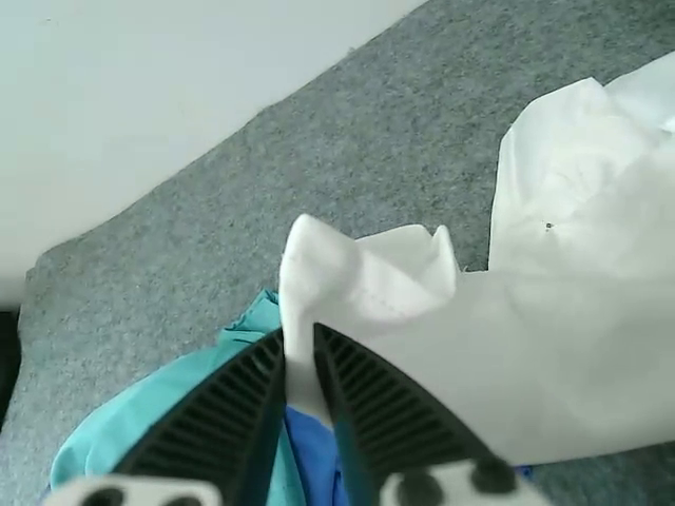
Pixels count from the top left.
Q1. Measured from the camera, is the white shirt seen at (571, 337) farther than the spot at pixel (473, 154)? True or false?
A1. false

Q2. Let me know the depth of the spot at pixel (602, 231). Give it in inches. Reply in plain English.
A2. In camera coordinates, the spot at pixel (602, 231) has a depth of 8.6 in.

Q3. If I'm looking through this camera, how far away is the spot at pixel (110, 478)? Give it in inches. Reply in plain English.
A3. The depth of the spot at pixel (110, 478) is 2.9 in.

Q4. Depth comparison between the spot at pixel (661, 203) and the spot at pixel (69, 210): which is farther? Reply in plain English.
A4. As for the spot at pixel (661, 203) and the spot at pixel (69, 210), the farther away is the spot at pixel (69, 210).

Q5. Say whether the spot at pixel (333, 138) is located less than 8 in from the camera that shot this. True or false?
A5. false

Q6. I'd like to know the distance between the spot at pixel (110, 478) and the white shirt seen at (571, 337). Give it in inches. Reply in plain English.
A6. The spot at pixel (110, 478) and the white shirt seen at (571, 337) are 7.6 in apart.

Q7. I want to know how far the spot at pixel (180, 348) is from the camera. Give it in inches. Reply in plain English.
A7. From where the picture was taken, the spot at pixel (180, 348) is about 15.9 in away.

Q8. Judging from the image, how far is the spot at pixel (602, 231) from the spot at pixel (661, 203)? Give it in inches. Reply in plain English.
A8. Straight-line distance, the spot at pixel (602, 231) to the spot at pixel (661, 203): 1.0 in.

